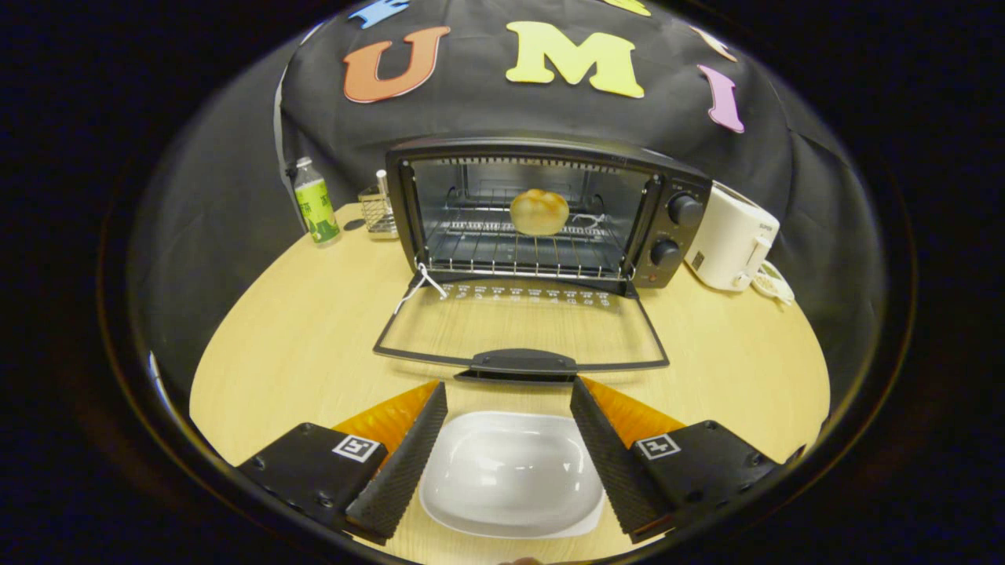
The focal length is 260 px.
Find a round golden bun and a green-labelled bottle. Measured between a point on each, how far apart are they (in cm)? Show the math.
Round golden bun: pixel (539, 211), depth ≈ 26.8 cm
Green-labelled bottle: pixel (314, 202), depth ≈ 32.2 cm
Difference across the image ≈ 37.8 cm
Depth difference = 32.2 - 26.8 = 5.4 cm
Total distance = √(difference across the image² + depth difference²) = √(37.8² + 5.4²) = 38.2 cm
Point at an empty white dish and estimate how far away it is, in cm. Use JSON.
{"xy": [510, 475], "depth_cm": 14.4}
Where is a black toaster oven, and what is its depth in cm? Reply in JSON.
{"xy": [666, 227], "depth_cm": 22.7}
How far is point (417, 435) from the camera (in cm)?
8.9
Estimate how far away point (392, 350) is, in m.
0.190
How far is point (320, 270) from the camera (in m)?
0.340
